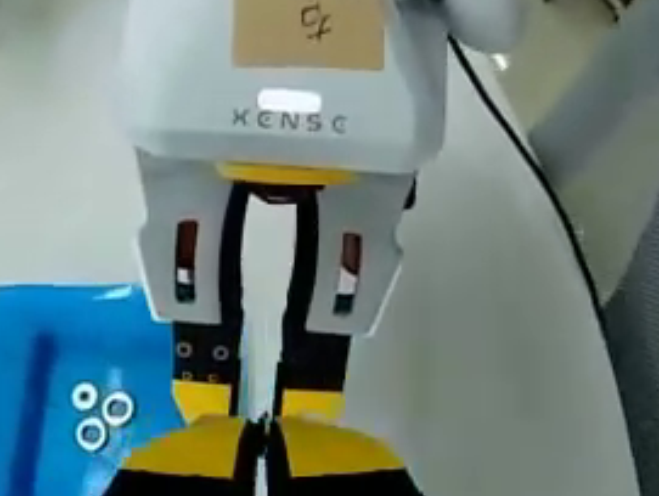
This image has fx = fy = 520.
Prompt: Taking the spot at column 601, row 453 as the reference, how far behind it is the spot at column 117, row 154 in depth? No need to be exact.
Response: Roughly 12 cm farther from the camera.

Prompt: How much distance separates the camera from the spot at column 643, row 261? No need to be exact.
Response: I'd say 32 cm.

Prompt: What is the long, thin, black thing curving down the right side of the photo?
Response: It looks like a black cable.

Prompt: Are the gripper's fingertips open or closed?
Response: Nearly or fully closed

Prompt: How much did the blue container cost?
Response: The photo can't show what the blue container cost, so I can't tell.

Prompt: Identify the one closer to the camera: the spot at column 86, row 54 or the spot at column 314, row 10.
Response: The spot at column 314, row 10.

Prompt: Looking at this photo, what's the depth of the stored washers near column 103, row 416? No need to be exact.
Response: Estimated at 25 cm.

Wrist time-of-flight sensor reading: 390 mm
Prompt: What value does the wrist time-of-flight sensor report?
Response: The wrist time-of-flight sensor reports 390 mm.

